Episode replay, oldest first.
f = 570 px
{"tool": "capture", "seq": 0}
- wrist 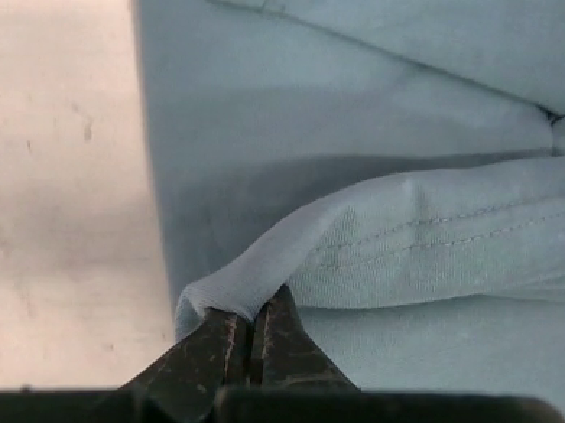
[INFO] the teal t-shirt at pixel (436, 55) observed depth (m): 0.185
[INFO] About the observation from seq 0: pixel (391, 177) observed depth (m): 0.172
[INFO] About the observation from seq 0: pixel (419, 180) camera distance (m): 0.171
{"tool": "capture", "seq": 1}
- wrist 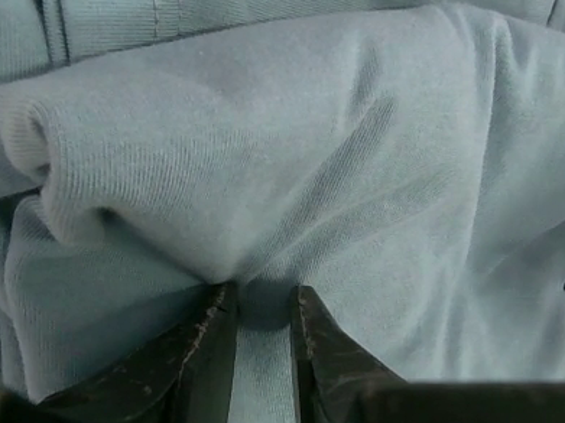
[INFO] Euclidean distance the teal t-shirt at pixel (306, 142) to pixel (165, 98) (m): 0.031
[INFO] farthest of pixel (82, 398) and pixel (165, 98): pixel (165, 98)
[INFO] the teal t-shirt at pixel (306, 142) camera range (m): 0.117
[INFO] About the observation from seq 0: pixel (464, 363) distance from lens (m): 0.202
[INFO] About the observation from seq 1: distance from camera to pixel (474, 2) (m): 0.187
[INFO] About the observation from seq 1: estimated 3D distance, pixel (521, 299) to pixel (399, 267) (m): 0.077
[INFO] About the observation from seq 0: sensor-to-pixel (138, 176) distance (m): 0.182
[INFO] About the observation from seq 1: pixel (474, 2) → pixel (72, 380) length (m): 0.164
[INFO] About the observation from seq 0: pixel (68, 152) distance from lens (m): 0.176
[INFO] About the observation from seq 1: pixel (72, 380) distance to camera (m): 0.114
